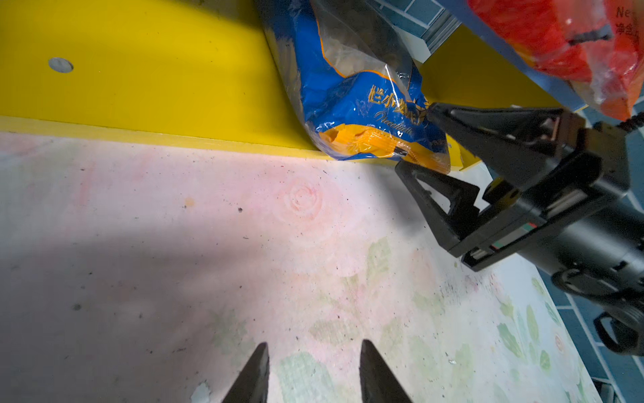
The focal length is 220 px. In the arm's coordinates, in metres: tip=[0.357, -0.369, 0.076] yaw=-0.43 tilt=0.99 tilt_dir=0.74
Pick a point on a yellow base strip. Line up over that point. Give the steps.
Yellow base strip: at (139, 87)
Where the gripper would land: (259, 343)
Gap right in the image ~ -0.097 m
Gap up in the image ~ 0.142 m
Image right, in the arm's axes = (cos(yaw), sin(yaw)) = (cos(-0.43), sin(-0.43)) = (0.909, -0.417)
Image up, in the arm's axes = (-sin(yaw), cos(yaw)) = (0.417, 0.909)
Move = gap right * image right + gap up * image up = -0.097 * (0.909, -0.417) + 0.142 * (0.417, 0.909) = (-0.029, 0.170) m
Target = tip + move = (0.357, -0.369) + (-0.029, 0.170) = (0.328, -0.199) m
Length of the move = sqrt((-0.029)**2 + 0.170**2) = 0.172 m
Lined up before the move (within 0.02 m)? 0.172 >= 0.02, so no
